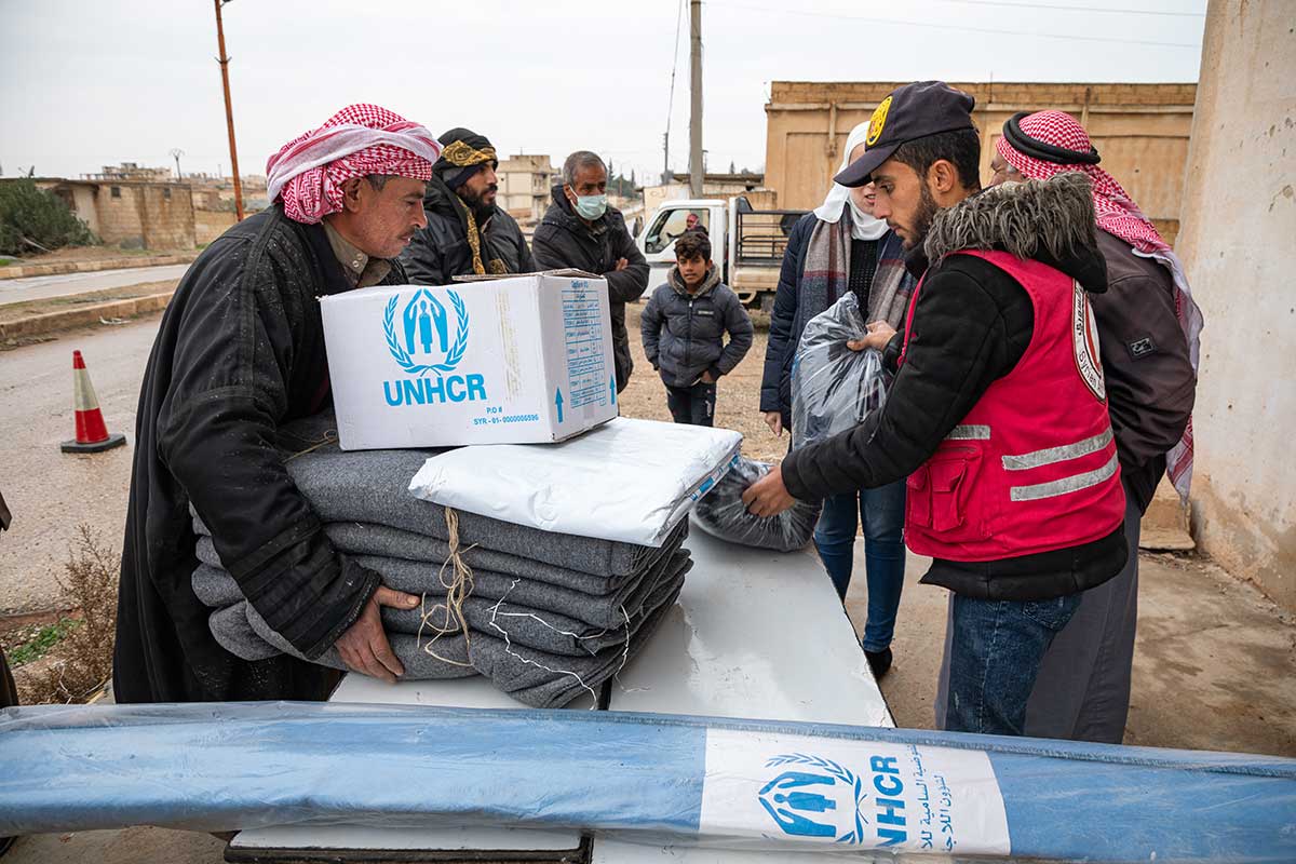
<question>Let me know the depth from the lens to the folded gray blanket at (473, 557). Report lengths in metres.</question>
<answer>1.410</answer>
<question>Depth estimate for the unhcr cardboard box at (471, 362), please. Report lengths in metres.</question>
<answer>1.467</answer>
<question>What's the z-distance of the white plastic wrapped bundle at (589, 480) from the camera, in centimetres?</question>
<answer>138.2</answer>
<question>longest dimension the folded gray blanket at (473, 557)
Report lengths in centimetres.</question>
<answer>70.3</answer>
